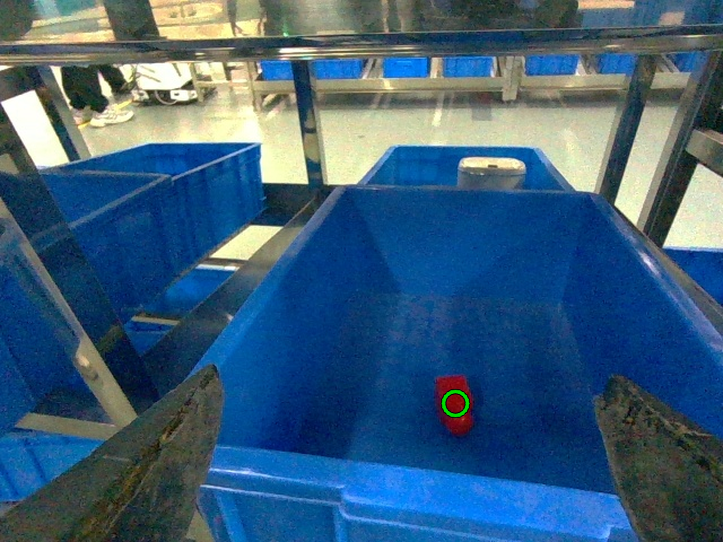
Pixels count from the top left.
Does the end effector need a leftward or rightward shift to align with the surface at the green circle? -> right
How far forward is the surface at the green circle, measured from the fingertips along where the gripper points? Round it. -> about 10 inches
